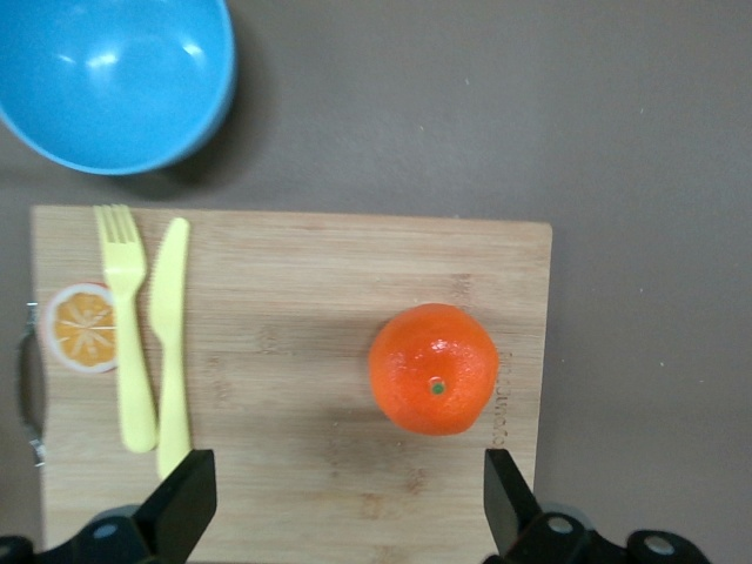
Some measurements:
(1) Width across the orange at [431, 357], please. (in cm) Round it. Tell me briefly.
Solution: About 7cm, judging by the image.
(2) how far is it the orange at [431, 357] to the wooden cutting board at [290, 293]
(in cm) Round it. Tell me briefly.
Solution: Approximately 10cm.
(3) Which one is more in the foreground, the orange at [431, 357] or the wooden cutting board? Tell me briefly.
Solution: Looks like the orange.
